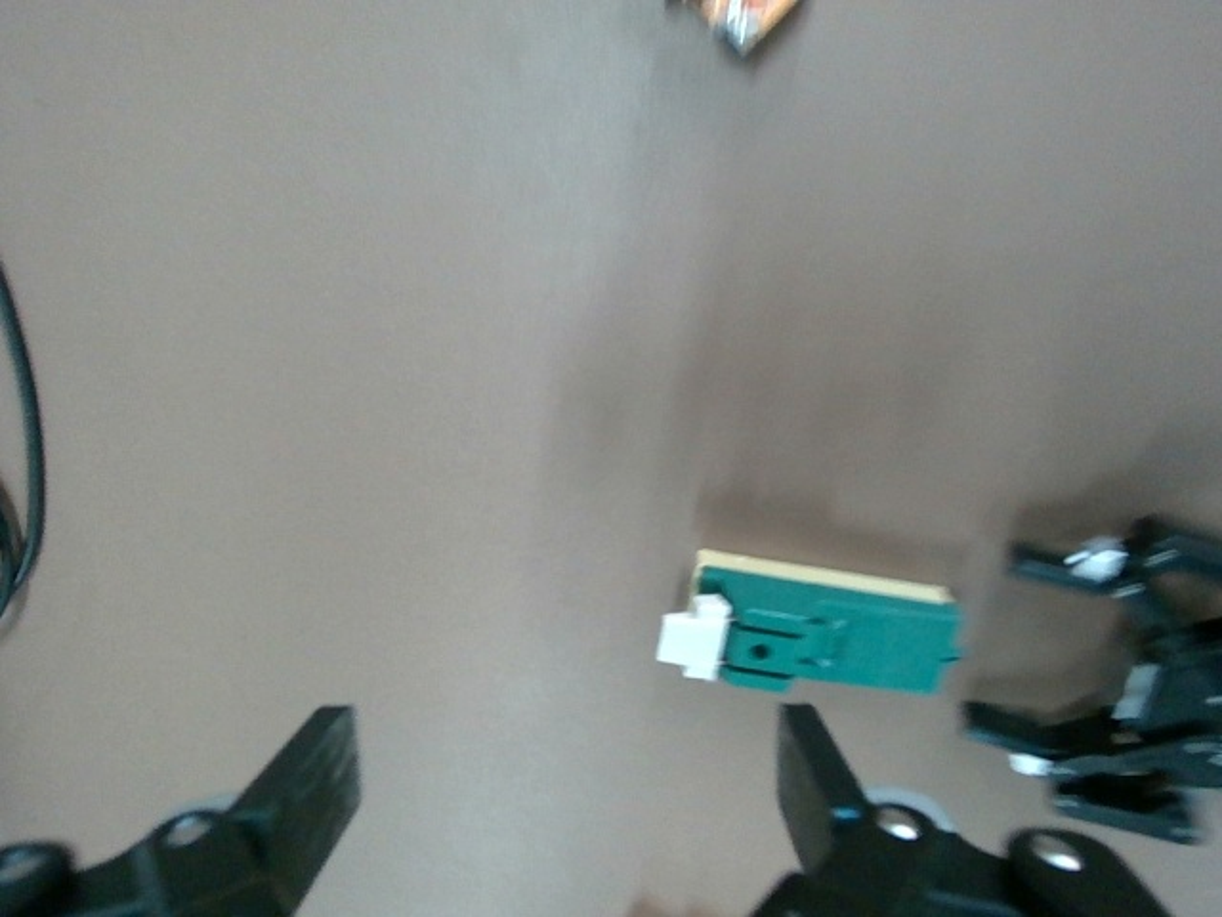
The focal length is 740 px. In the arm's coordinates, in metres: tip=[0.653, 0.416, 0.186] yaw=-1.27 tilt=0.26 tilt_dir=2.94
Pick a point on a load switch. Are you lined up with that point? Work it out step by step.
Load switch: pixel (821, 631)
Where the gripper would land: (639, 454)
Error right in the picture ≈ 0.083 m
Error up in the picture ≈ -0.071 m
Picture right, in the arm's axes = (cos(yaw), sin(yaw)) = (cos(-1.27), sin(-1.27)) = (0.296, -0.955)
Picture up, in the arm's axes = (-sin(yaw), cos(yaw)) = (0.955, 0.296)
Move = error right · picture right + error up · picture up = 0.083 · (0.296, -0.955) + (-0.071) · (0.955, 0.296) = (-0.043, -0.100) m
New position = tip + move = (0.653, 0.416) + (-0.043, -0.100) = (0.610, 0.316) m
Length of the move = √((-0.043)² + (-0.100)²) = 0.109 m
Lined up (within 0.02 m)? 0.109 ≥ 0.02, so no
